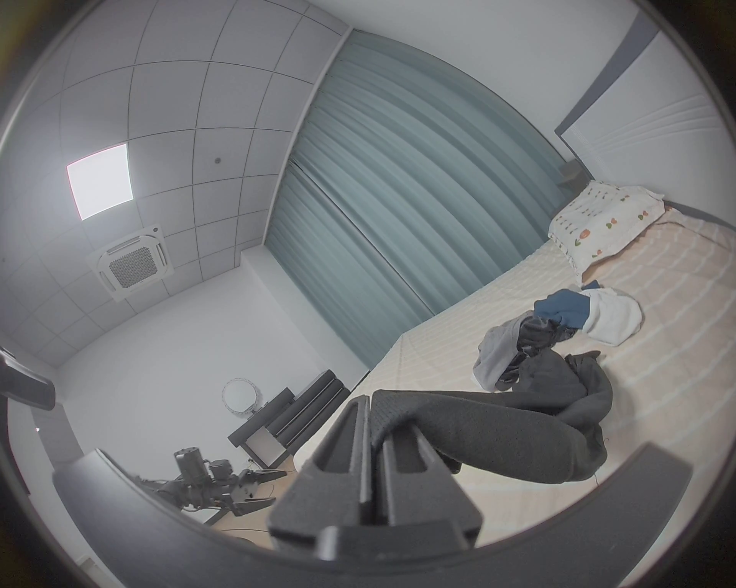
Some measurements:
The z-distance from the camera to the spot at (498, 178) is 116 centimeters.
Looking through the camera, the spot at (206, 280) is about 275 centimeters away.
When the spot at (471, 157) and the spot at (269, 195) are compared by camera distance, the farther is the spot at (269, 195).
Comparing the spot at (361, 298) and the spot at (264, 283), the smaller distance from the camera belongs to the spot at (361, 298).
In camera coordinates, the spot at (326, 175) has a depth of 196 centimeters.
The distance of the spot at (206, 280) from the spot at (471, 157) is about 387 centimeters.
